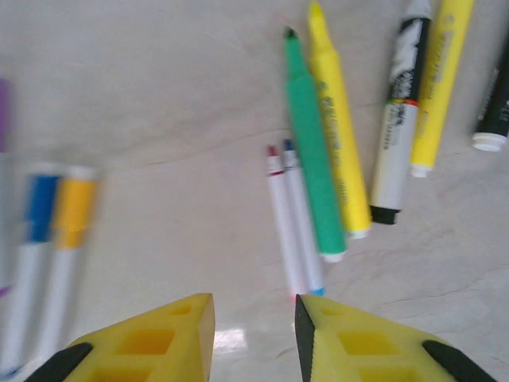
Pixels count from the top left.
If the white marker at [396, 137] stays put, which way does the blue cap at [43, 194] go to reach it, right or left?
Right

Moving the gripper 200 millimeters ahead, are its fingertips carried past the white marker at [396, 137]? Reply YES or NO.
YES

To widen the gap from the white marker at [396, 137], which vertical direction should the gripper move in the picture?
Down

